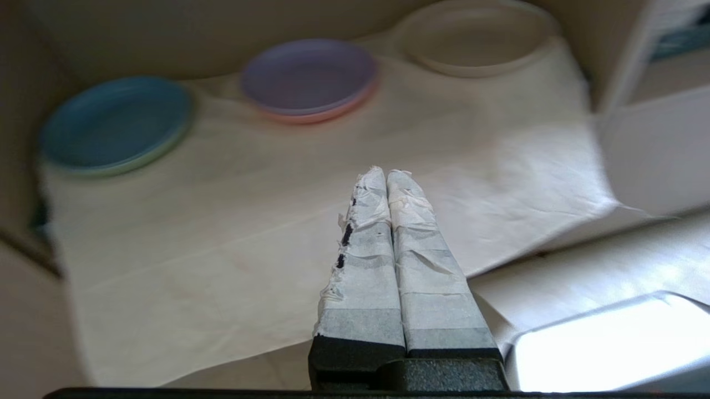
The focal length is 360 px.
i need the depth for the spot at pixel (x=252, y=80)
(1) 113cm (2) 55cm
(2)
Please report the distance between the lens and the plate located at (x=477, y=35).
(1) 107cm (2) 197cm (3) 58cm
(3)
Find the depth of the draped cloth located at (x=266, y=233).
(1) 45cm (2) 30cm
(1)
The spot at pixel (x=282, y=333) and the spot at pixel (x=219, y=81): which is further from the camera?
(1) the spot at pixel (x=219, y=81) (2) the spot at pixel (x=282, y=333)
(1)
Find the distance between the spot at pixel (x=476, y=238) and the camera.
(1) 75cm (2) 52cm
(2)
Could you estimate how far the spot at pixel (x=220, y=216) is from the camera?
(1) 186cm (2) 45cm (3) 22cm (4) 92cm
(2)
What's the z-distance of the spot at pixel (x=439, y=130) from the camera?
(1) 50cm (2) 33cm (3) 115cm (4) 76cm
(1)
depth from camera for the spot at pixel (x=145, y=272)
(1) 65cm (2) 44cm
(2)
